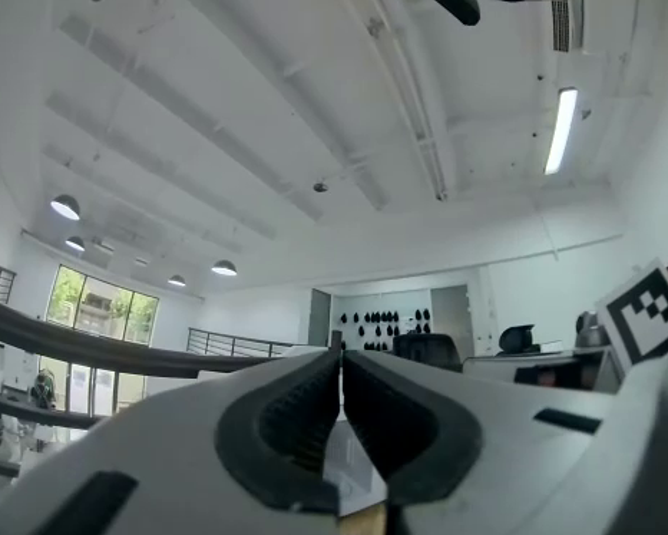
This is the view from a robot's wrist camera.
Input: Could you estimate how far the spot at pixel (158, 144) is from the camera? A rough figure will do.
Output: approx. 2.5 m
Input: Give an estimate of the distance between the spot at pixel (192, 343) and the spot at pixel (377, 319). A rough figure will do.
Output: approx. 5.6 m
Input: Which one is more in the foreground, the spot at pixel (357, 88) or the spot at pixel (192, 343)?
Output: the spot at pixel (357, 88)
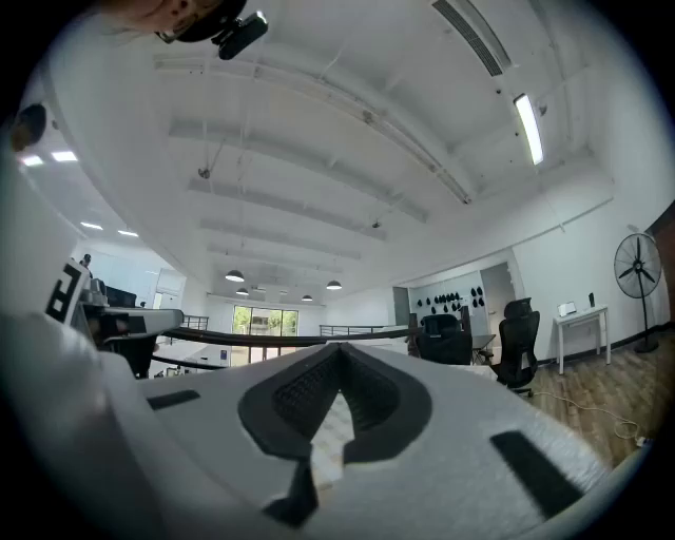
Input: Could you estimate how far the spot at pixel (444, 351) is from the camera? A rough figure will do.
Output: approx. 1.0 m
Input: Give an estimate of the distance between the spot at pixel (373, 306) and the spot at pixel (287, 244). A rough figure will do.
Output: approx. 3.6 m
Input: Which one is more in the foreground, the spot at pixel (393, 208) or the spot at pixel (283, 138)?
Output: the spot at pixel (283, 138)
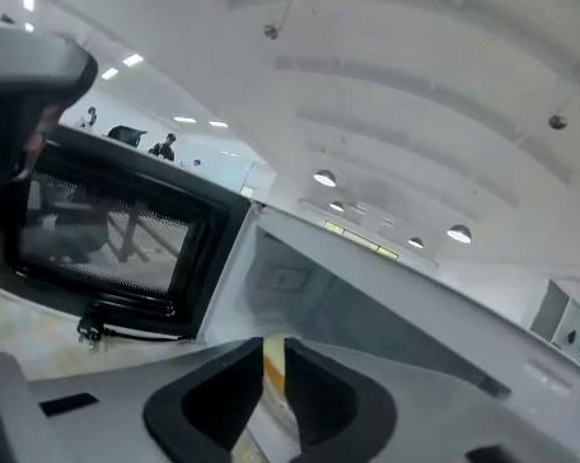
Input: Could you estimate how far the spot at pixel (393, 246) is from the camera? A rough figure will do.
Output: approx. 6.6 m
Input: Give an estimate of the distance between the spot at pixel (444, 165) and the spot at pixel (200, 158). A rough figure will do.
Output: approx. 7.1 m
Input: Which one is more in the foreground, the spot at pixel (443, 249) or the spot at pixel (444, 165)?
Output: the spot at pixel (444, 165)
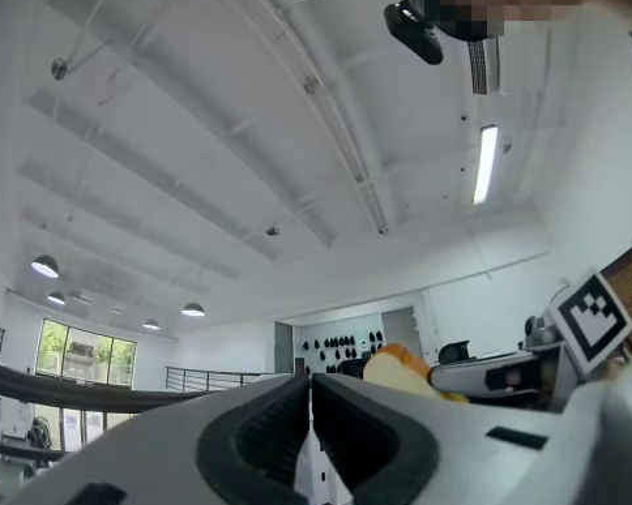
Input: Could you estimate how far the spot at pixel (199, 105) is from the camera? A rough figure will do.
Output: approx. 1.8 m
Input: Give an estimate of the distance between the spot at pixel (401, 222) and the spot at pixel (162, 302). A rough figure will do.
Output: approx. 7.1 m
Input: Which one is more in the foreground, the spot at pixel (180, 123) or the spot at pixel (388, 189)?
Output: the spot at pixel (180, 123)
